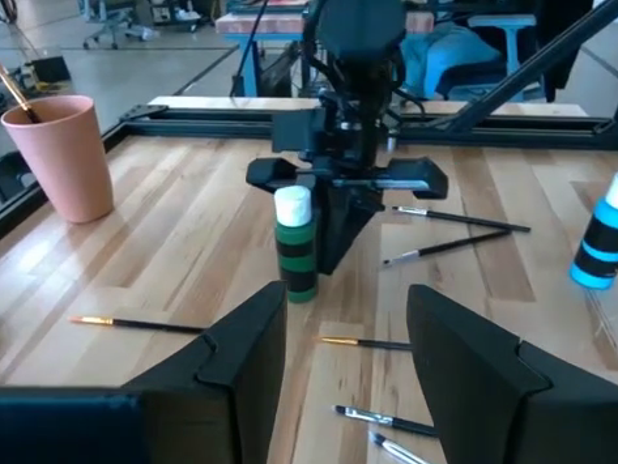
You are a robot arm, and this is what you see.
1. How much greater is the camera distance to point (588,122) than to point (194,265)?
0.181 m
2. What's the distance to point (354,422) from the camera position?
0.272 m
3. Which one is deeper in the image, point (137,293) or point (248,140)?
point (248,140)
4. Could you estimate how far point (367,143) is from the camera?
0.352 m
5. What is the Euclidean distance between point (588,122) and point (248,140)?
0.489 m
6. Need depth of point (271,196) from the camera.
0.508 m
7. Based on this photo, what's the distance between point (194,265) and point (354,422)?
0.217 m
